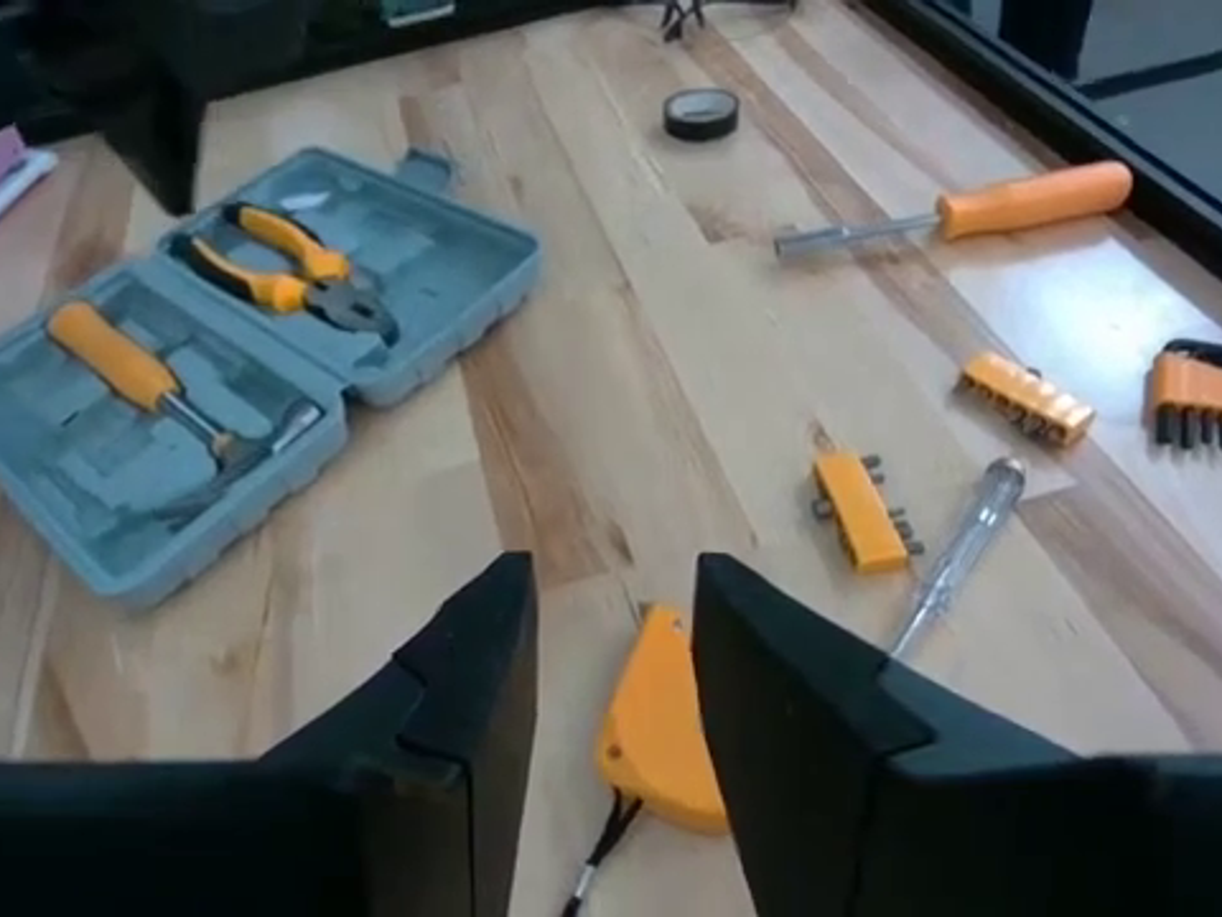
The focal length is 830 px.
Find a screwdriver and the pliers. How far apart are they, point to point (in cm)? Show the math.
Screwdriver: pixel (1075, 192), depth: about 39.1 cm
Pliers: pixel (311, 289), depth: about 41.7 cm
Difference across the image: about 37.3 cm
Depth difference = 41.7 - 39.1 = 2.6 cm
Straight-line distance = sqrt(difference across the image^2 + depth difference^2) = sqrt(37.3^2 + 2.6^2) = 37.4 cm
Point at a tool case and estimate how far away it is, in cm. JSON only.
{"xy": [90, 459], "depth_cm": 36.5}
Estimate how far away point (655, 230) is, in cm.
44.4
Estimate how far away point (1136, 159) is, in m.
0.396
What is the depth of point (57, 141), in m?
0.616
